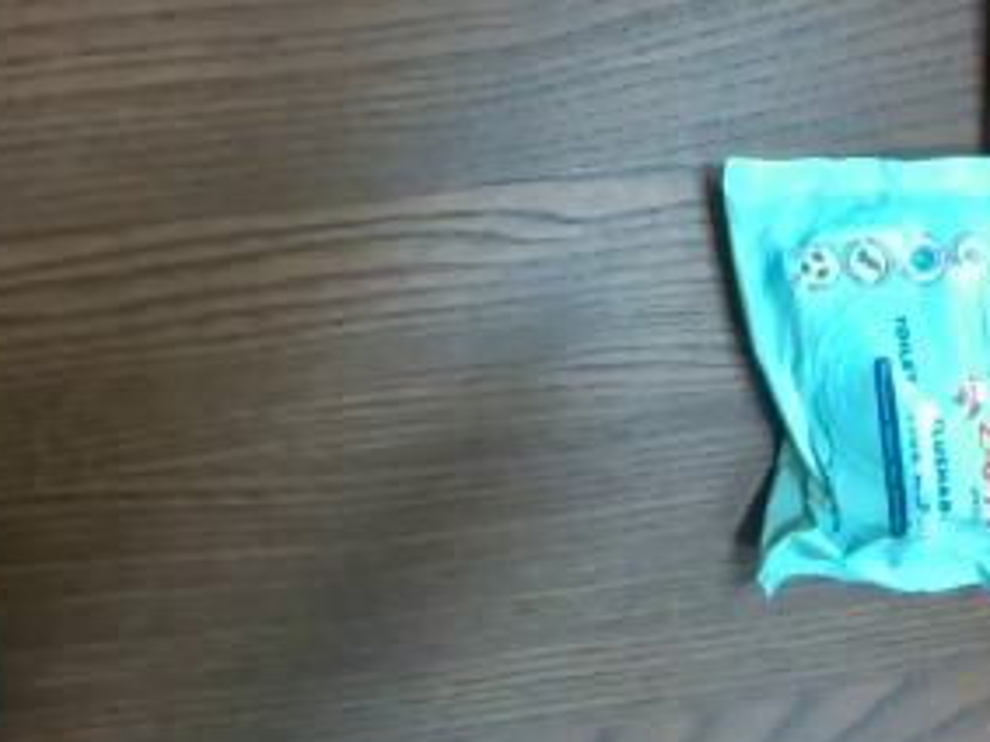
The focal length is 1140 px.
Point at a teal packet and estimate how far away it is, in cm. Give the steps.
Position in the image: (865, 236)
Edge pixels: (866, 161), (880, 584)
Apparent span = √((880 − 866)² + (584 − 161)²) = 423 px
Actual span ≈ 12.2 cm
Distance = focal length × actual span ÷ apparent span = 1140 × 12.2 ÷ 423 = 32.9 cm
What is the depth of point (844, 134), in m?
0.348
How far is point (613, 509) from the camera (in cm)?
33.7
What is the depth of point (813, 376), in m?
0.323
